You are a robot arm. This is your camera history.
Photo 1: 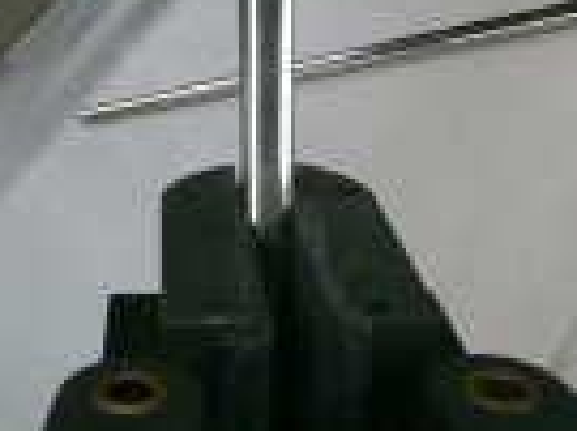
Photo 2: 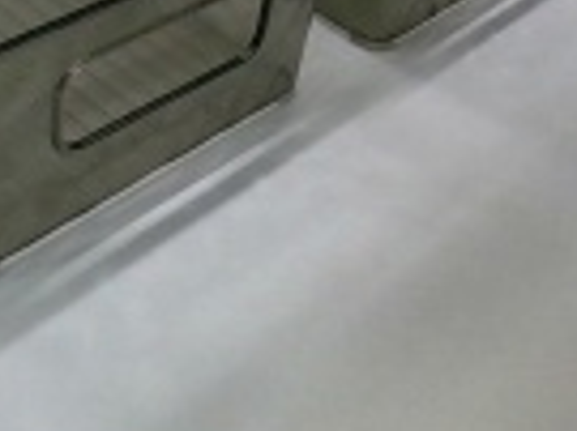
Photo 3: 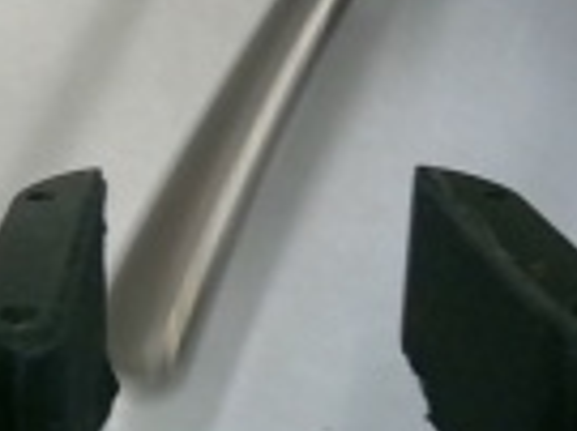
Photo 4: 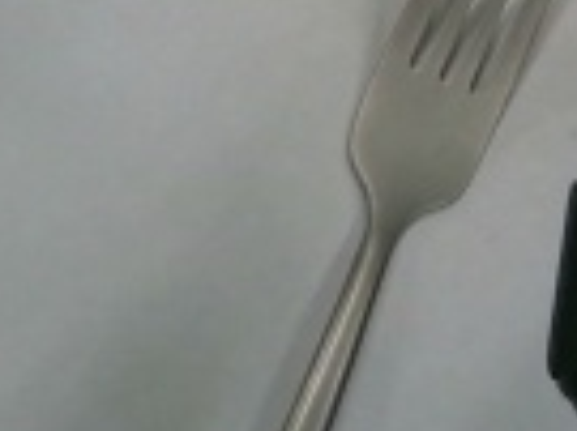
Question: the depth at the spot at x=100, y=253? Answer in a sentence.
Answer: From where the picture was taken, the spot at x=100, y=253 is about 15.7 cm away.

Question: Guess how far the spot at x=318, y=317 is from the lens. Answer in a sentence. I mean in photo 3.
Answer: Relative to the camera, the spot at x=318, y=317 sits at a depth of 19.5 cm.

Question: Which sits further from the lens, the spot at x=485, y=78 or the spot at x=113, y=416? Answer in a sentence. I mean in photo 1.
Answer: From the camera's viewpoint, the farther of the spot at x=113, y=416 and the spot at x=485, y=78 is the spot at x=485, y=78.

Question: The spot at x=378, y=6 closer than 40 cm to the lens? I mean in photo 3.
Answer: Yes.

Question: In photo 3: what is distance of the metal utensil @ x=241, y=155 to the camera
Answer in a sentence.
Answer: The metal utensil @ x=241, y=155 sits 14.1 cm from the camera.

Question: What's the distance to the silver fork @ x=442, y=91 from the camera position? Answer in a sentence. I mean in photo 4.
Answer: The camera sees the silver fork @ x=442, y=91 at a depth of 17.3 cm.

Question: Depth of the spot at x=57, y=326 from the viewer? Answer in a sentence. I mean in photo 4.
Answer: The estimated depth of the spot at x=57, y=326 from the camera is 15.3 cm.

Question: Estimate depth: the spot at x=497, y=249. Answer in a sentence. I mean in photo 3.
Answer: Seen from the camera, the spot at x=497, y=249 lies at a depth of 8.7 cm.

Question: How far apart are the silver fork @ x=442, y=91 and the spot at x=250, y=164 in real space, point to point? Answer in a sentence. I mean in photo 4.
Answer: Measured point to point, the silver fork @ x=442, y=91 and the spot at x=250, y=164 are 3.8 cm apart.

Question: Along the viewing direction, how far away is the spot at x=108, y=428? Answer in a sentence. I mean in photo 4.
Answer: The estimated depth of the spot at x=108, y=428 from the camera is 15.1 cm.

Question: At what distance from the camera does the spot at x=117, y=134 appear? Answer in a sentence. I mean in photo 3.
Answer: The distance between the lens and the spot at x=117, y=134 is 18.8 cm.

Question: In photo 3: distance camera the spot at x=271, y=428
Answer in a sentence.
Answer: The distance between the lens and the spot at x=271, y=428 is 19.0 cm.

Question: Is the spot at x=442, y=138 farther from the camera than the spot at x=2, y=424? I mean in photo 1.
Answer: Yes.

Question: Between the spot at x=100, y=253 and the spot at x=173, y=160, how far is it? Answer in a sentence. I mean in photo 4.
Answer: In the real scene, the spot at x=173, y=160 and the spot at x=100, y=253 are separated by 2.1 cm, point to point.

